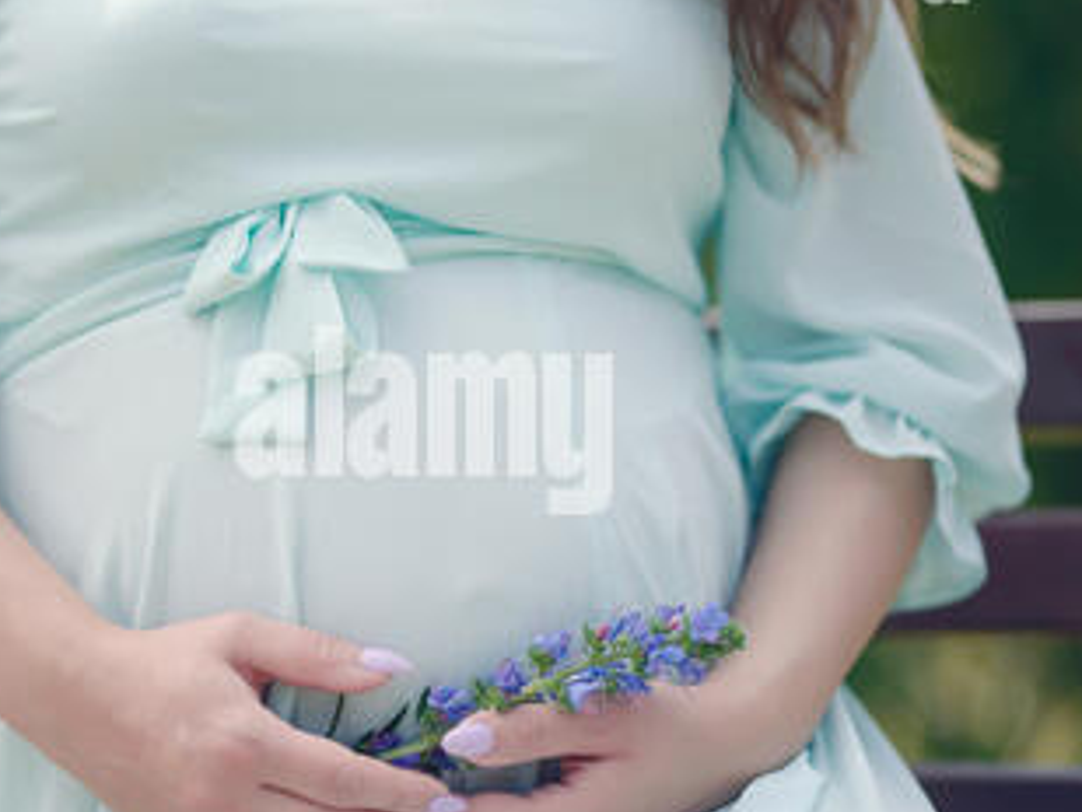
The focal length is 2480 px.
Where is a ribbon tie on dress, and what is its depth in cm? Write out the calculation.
Location: (285, 299)
Endpoints: (201, 435), (358, 197)
Size in the image = √((358 - 201)² + (435 - 197)²) = 285 px
Actual size ≈ 12.0 cm
Depth = focal length × actual size / size in the image = 2480 × 12.0 / 285 = 104.4 cm
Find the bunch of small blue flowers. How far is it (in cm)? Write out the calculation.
Location: (565, 677)
Endpoints: (355, 747), (733, 621)
Size in the image = √((733 - 355)² + (747 - 621)²) = 398 px
Actual size ≈ 16.0 cm
Depth = focal length × actual size / size in the image = 2480 × 16.0 / 398 = 99.7 cm
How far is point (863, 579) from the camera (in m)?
1.119
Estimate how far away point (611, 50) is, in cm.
108.0
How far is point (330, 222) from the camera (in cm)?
105.3
